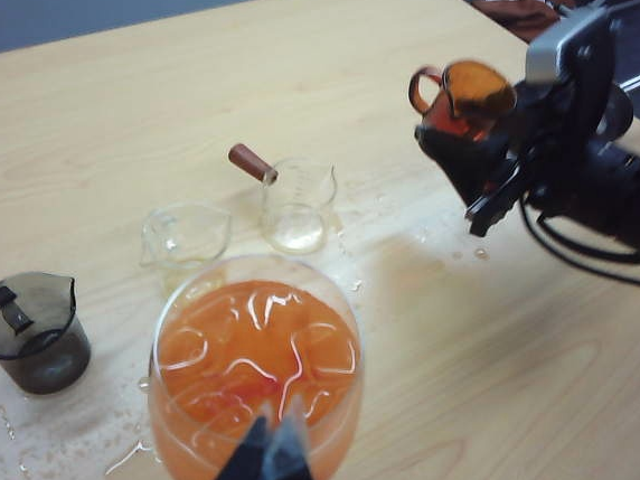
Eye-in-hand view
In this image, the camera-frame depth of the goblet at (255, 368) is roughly 174 millimetres.
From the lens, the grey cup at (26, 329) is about 347 millimetres away.
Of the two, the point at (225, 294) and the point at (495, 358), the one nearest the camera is the point at (225, 294).
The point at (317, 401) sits 169 millimetres from the camera.
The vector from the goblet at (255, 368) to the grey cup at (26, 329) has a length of 248 millimetres.
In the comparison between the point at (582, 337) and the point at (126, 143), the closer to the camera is the point at (582, 337).
